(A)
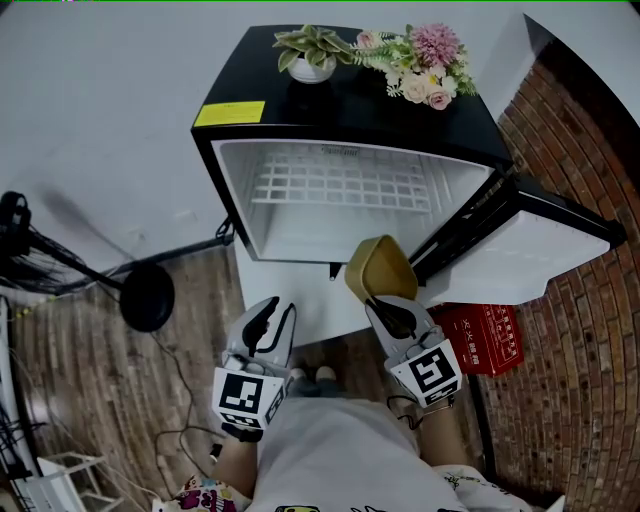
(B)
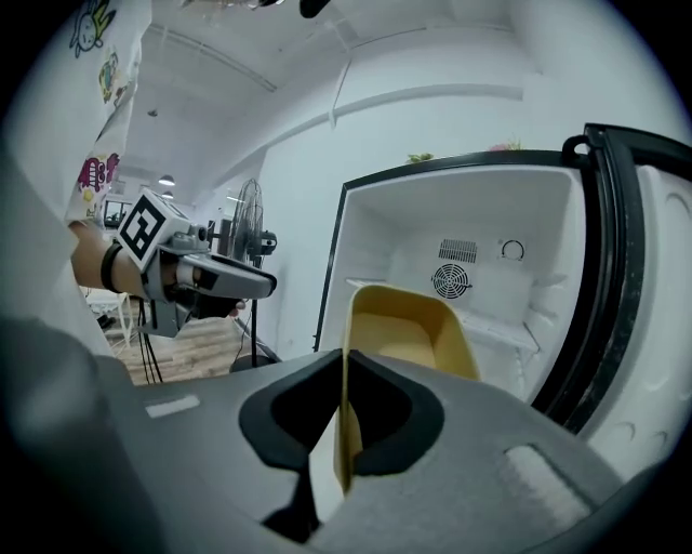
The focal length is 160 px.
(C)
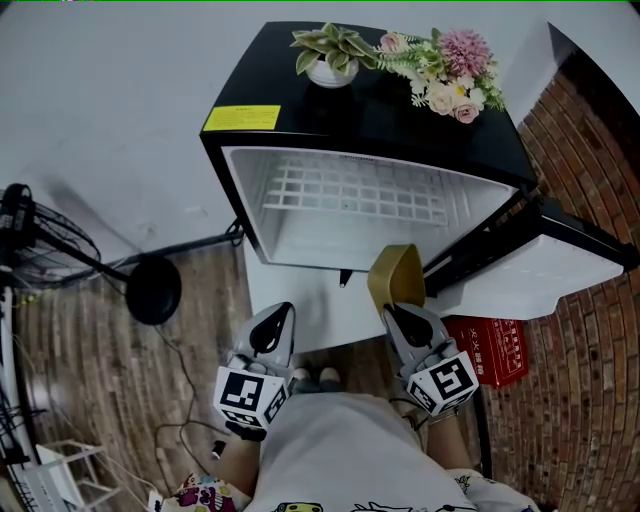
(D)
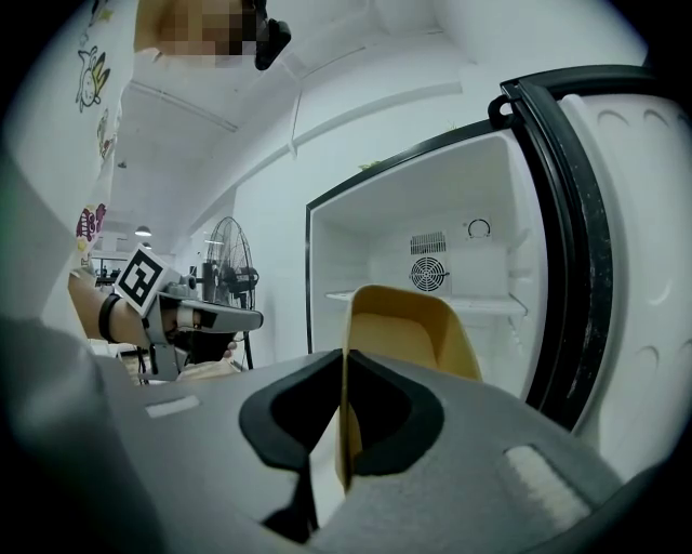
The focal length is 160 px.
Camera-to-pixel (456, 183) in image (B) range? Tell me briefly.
Roughly 18.5 cm.

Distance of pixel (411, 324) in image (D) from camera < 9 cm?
no

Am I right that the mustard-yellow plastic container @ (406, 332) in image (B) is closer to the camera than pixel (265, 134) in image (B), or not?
yes

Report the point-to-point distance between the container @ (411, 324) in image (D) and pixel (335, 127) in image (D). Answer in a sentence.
I get 127.4 cm.

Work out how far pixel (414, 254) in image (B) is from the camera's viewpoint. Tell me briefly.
Estimated at 41.7 cm.

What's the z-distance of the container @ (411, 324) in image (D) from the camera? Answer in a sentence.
I'd say 15.5 cm.

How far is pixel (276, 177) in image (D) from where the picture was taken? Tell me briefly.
Somewhere near 118.8 cm.

